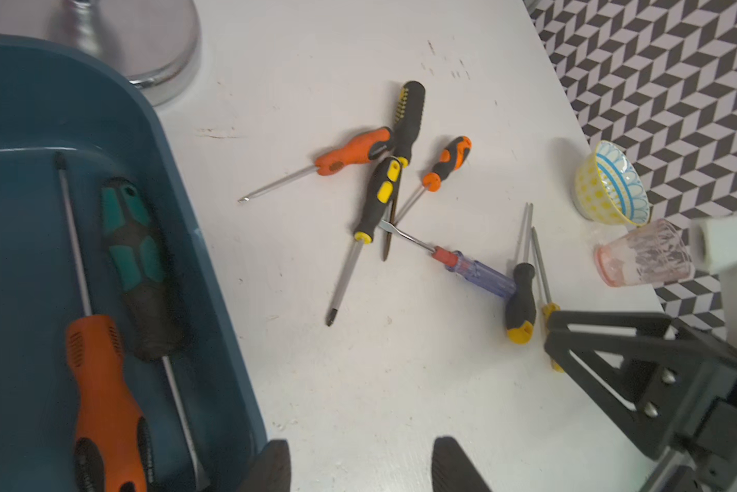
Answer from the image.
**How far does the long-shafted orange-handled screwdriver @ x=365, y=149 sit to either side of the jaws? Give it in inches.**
Best guess: 0.9 inches right.

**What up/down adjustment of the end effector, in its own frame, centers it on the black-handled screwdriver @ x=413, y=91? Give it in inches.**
Shift 2.4 inches up.

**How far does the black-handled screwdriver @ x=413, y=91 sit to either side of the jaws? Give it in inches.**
Best guess: 3.0 inches right.

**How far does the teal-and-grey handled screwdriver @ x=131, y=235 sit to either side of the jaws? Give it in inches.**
Best guess: 4.5 inches left.

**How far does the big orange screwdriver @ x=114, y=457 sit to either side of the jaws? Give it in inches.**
Best guess: 4.0 inches left.

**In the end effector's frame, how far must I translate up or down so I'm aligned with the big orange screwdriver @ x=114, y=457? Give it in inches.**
It's 2.4 inches down.

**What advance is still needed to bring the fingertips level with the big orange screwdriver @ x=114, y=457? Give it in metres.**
Approximately 0.036 metres.

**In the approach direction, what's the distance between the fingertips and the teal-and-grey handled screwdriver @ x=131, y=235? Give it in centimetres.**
About 10.8 centimetres.

